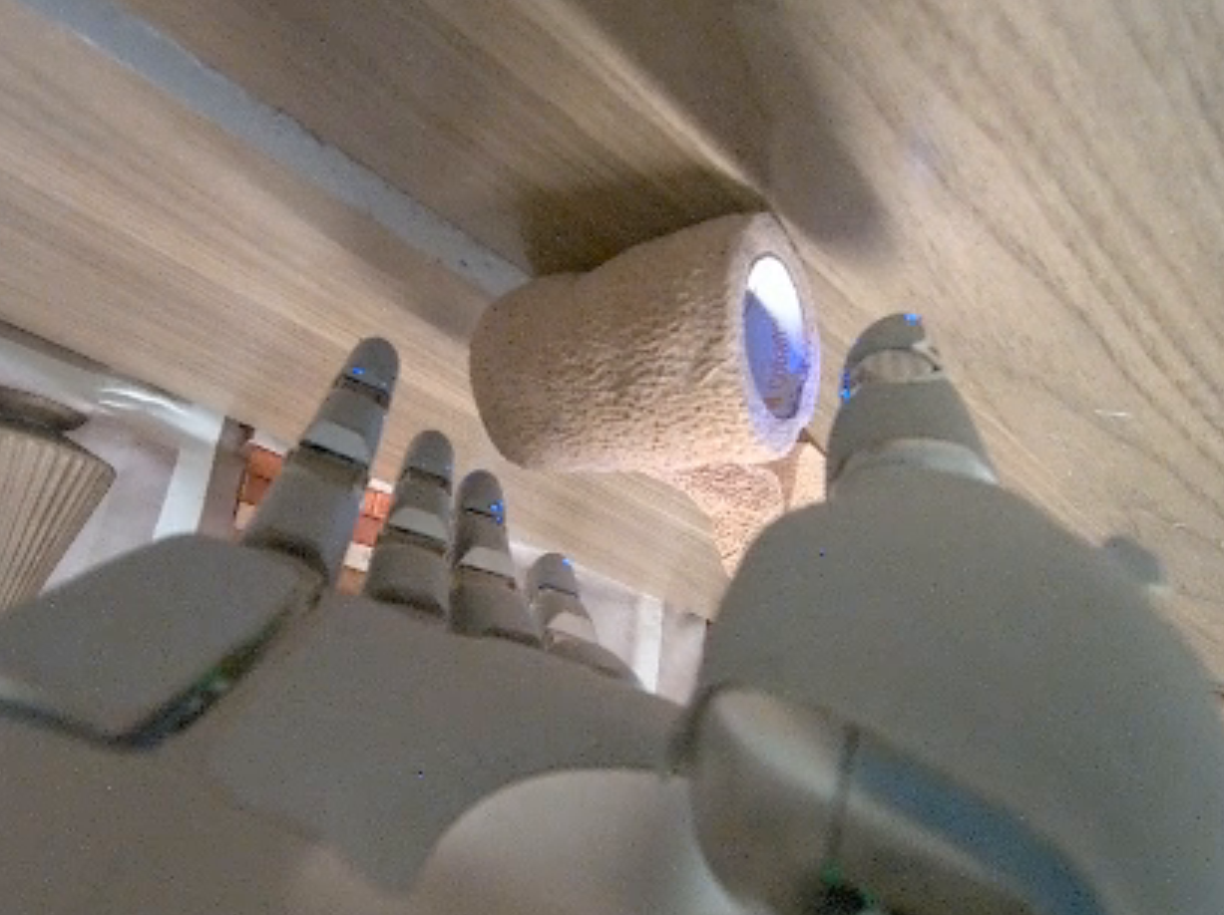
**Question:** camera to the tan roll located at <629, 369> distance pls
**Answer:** Around 5.6 inches

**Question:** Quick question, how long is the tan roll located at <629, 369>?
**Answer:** Around 3.3 inches

